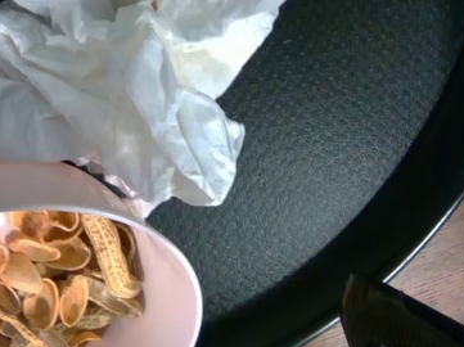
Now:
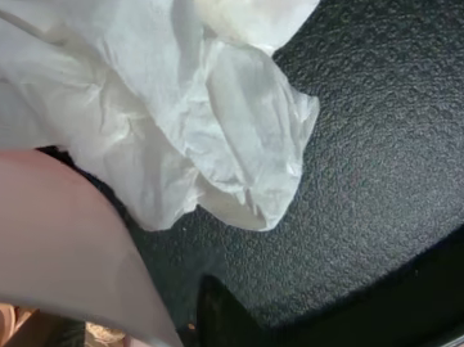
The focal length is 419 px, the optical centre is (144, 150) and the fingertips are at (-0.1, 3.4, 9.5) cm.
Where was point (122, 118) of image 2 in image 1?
[126, 138]
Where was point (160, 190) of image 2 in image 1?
[151, 181]
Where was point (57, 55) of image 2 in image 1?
[88, 98]
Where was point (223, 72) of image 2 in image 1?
[185, 108]
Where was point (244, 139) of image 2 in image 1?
[200, 148]
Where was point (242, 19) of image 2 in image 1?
[196, 77]
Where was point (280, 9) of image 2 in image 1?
[219, 72]
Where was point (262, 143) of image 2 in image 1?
[211, 150]
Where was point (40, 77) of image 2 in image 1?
[80, 111]
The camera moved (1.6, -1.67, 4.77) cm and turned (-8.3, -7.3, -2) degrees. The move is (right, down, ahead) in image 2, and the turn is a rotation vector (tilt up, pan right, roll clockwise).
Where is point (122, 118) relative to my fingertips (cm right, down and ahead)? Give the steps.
Match in image 1: (126, 138)
Lens distortion: small
Without the rotation = (126, 138) rotated by (8.3, 7.3, 2) degrees = (181, 77)
Disparity in x = 181 - 122 = 59 px
Pixels from centre = 181 - 144 = 37 px
Depth = (focal length * move right - pixels from centre * move ahead) / disparity = (419 * 1.6 - 37 * 4.77) / 59 = (670.4 - 176.49) / 59 = 493.91 / 59 = 8.4 cm
Right of the camera = (x - centre x) * depth / focal length = (122 - 144) * 8.4 / 419 = -0.4 cm
Down from the camera = (y - centre y) * depth / focal length = (118 - 150) * 8.4 / 419 = -0.6 cm
Offset = (right, down, depth) - fingertips = (-0.4, -0.6, 8.4) - (-0.1, 3.4, 9.5) = (-0.3, -4.0, -1.1) cm
Between the fingers? no
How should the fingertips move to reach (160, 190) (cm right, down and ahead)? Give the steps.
Match in image 1: (151, 181)
Lens distortion: small
Without the rotation = (151, 181) rotated by (8.3, 7.3, 2) degrees = (205, 121)
Disparity in y = 121 - 190 = -69 px
Pixels from centre = 121 - 150 = -29 px
Depth = (focal length * move down - pixels from centre * move ahead) / disparity = (419 * (-1.67) - (-29) * 4.77) / (-69) = (-699.73 - (-138.33)) / (-69) = -561.4 / (-69) = 8.1 cm
Right of the camera = (x - centre x) * depth / focal length = (160 - 144) * 8.1 / 419 = 0.3 cm
Down from the camera = (y - centre y) * depth / focal length = (190 - 150) * 8.1 / 419 = 0.8 cm
Offset = (right, down, depth) - fingertips = (0.3, 0.8, 8.1) - (-0.1, 3.4, 9.5) = (0.4, -2.6, -1.4) cm
Between the fingers? no
